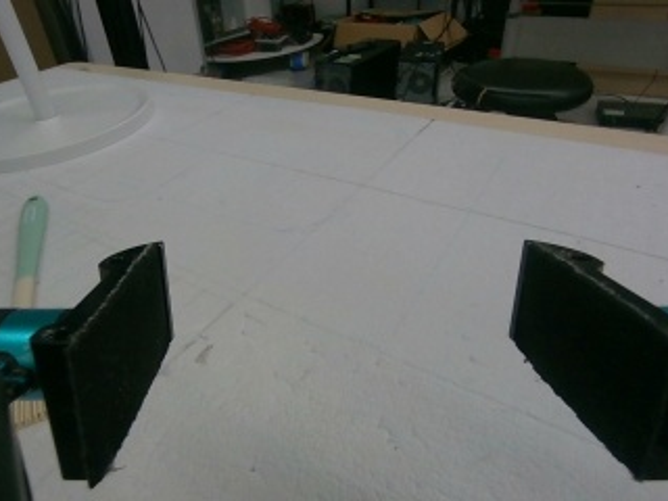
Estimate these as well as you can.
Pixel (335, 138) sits 0.373m from the camera.
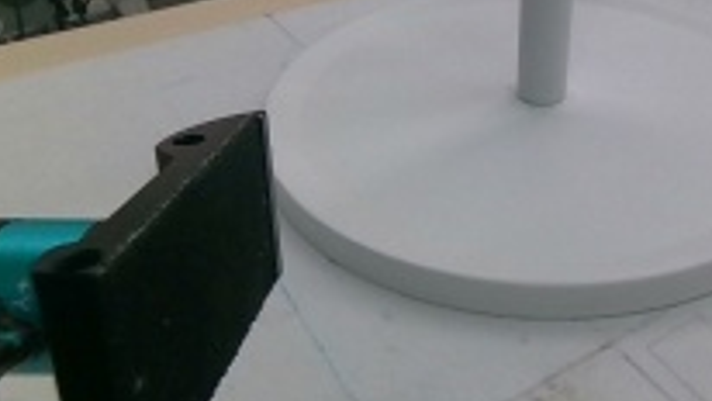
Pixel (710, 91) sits 0.271m from the camera.
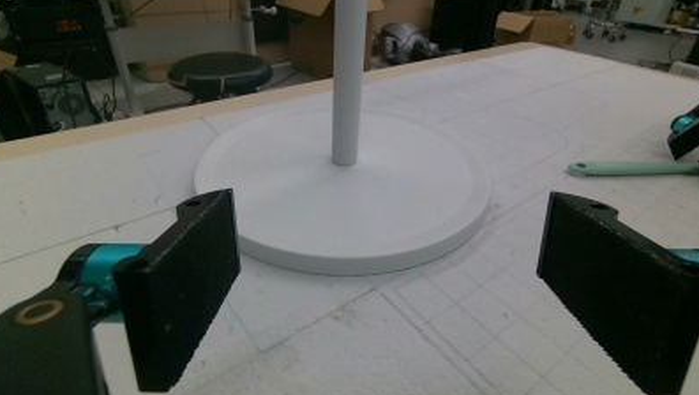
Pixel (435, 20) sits 2.826m from the camera.
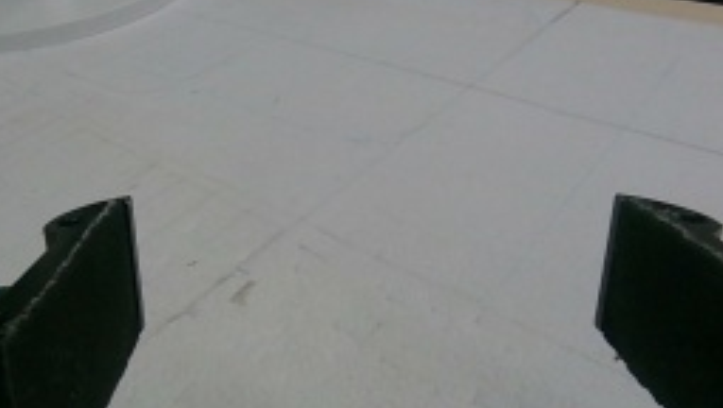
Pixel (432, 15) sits 0.381m from the camera.
